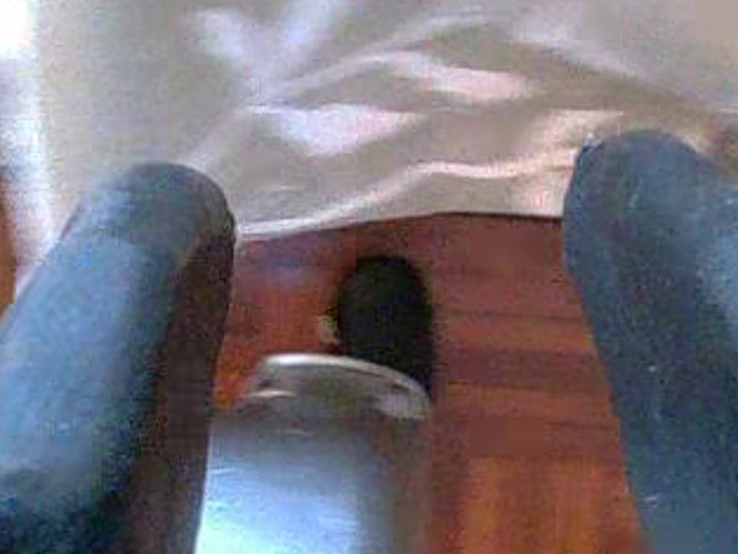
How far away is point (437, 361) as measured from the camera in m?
0.647

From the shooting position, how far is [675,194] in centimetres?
7.9

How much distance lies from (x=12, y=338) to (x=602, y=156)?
58mm

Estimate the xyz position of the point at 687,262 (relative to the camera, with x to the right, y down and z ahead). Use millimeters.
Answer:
(25, -1, 72)

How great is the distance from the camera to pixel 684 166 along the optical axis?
0.273 ft

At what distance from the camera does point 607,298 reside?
0.090 m

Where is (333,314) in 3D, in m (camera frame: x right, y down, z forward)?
(-0.024, 0.025, 0.637)

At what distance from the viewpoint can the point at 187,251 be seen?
0.076 m

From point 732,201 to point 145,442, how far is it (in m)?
0.050

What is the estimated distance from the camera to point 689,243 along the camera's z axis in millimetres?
73

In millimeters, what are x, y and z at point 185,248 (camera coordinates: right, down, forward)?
(-15, -2, 76)

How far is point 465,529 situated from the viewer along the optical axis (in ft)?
2.192

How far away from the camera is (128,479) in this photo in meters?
0.059

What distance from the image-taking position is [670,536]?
7.4 centimetres
